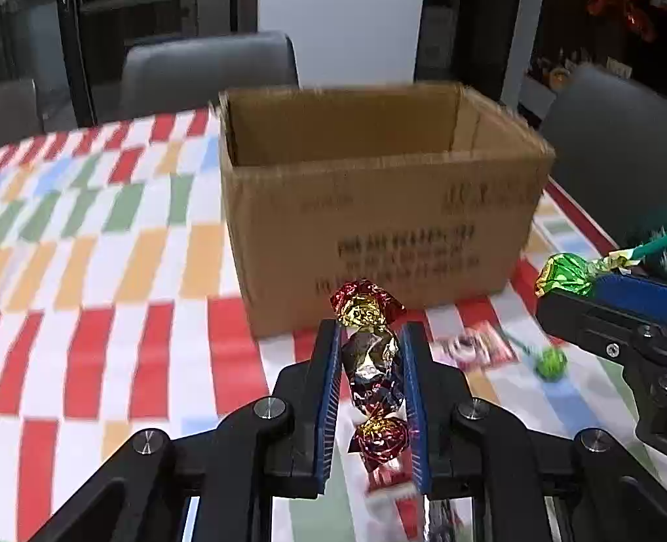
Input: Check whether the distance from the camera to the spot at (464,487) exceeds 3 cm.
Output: yes
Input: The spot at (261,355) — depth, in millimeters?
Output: 308 mm
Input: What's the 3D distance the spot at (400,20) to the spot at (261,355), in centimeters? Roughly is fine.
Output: 137 cm
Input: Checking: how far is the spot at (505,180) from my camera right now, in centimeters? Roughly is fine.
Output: 25 cm
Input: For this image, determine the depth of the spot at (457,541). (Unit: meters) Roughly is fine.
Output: 0.20 m
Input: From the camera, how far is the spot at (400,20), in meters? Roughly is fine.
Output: 1.24 m
